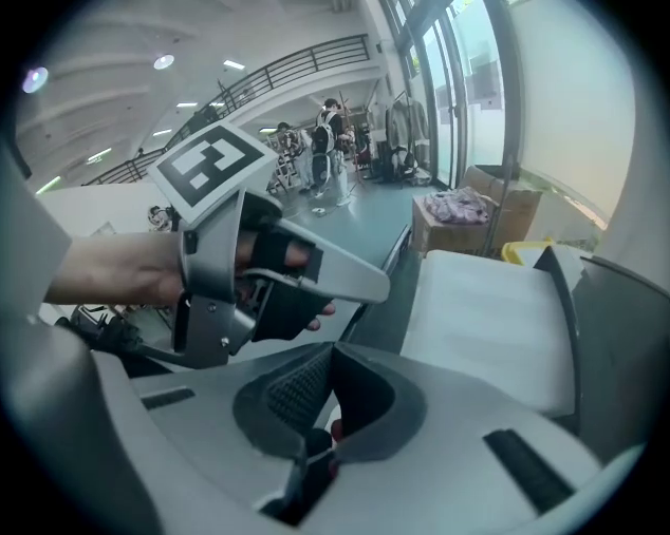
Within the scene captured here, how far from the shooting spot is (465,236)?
0.73 m

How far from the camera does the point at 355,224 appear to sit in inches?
77.66

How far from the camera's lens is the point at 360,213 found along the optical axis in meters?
2.13

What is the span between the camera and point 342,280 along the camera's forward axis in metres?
0.12

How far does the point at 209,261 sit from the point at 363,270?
10.6 cm

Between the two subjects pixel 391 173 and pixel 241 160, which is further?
pixel 391 173

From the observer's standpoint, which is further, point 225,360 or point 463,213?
point 463,213

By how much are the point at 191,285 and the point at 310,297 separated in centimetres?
9.6

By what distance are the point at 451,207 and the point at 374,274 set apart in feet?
3.04

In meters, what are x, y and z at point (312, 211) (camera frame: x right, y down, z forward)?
(-0.395, -0.977, 2.669)

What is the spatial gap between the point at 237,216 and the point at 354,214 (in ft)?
7.25

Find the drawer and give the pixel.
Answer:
[492,314]

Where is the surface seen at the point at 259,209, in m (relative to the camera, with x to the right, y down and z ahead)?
(-0.052, -0.040, 0.100)

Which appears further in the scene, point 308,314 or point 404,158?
point 404,158

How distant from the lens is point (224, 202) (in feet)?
0.28

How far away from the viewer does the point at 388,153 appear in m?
2.52

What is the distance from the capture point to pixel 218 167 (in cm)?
8.5

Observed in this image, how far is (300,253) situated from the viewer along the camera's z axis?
0.11m
